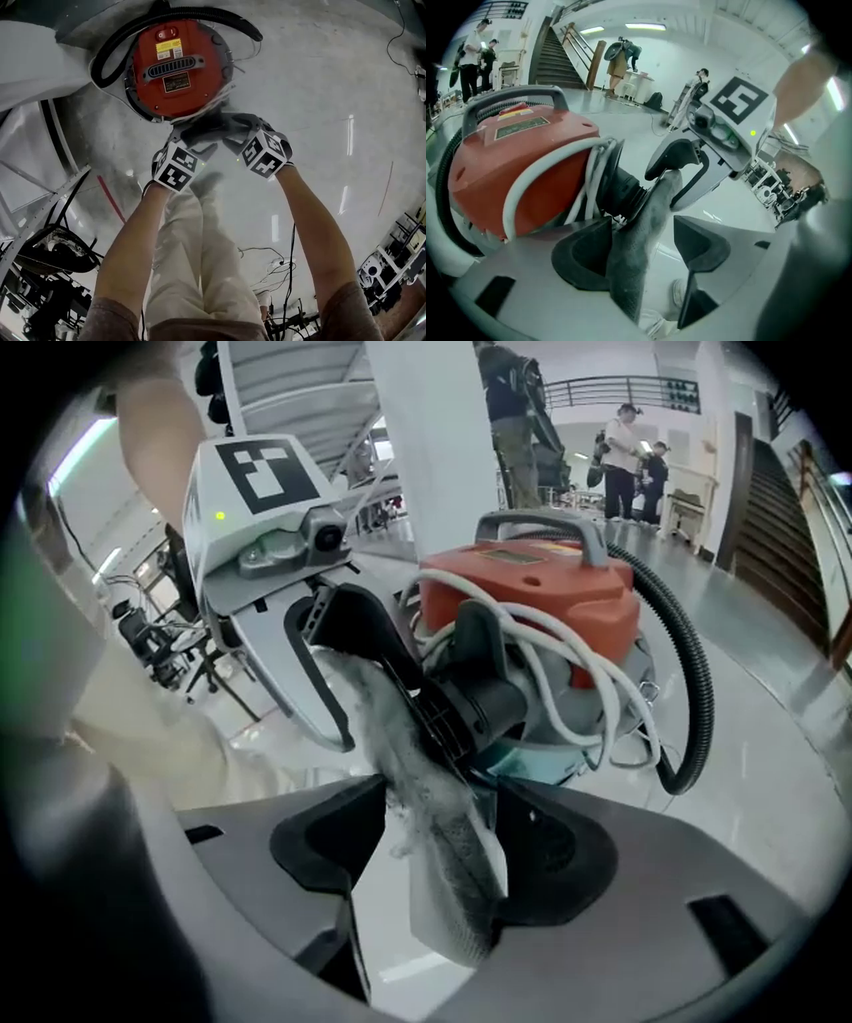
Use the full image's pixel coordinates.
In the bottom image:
How much is the distance from the spot at (300, 584) to the spot at (338, 735)?
(1) 19.5 centimeters
(2) 84.7 centimeters
(3) 9.3 centimeters
(4) 40.6 centimeters
3
which of the spot at (338, 735) and the spot at (451, 541) does the camera see from farther away
(1) the spot at (451, 541)
(2) the spot at (338, 735)
1
Could you work out the distance between the spot at (451, 541) and the spot at (311, 716)?
(1) 68.6 centimeters
(2) 617.4 centimeters
(3) 296.8 centimeters
(4) 142.7 centimeters
1
